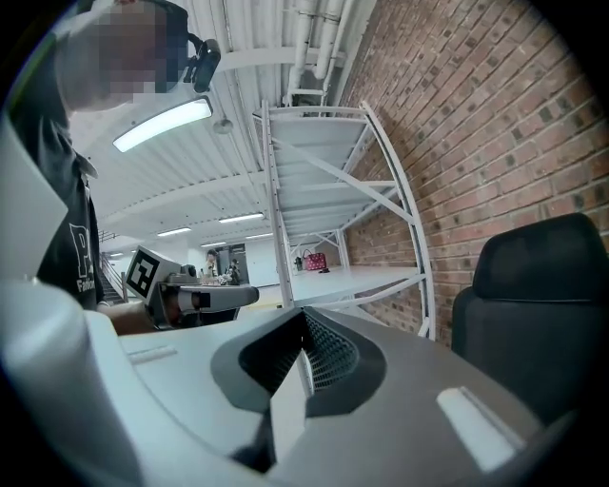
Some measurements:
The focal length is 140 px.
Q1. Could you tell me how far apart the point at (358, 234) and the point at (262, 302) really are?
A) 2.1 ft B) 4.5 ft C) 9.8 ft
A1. B)

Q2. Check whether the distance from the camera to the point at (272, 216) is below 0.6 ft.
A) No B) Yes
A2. A)

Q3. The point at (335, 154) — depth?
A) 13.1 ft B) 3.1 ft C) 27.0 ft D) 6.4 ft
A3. B)

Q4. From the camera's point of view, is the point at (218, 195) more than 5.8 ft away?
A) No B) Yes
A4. B)

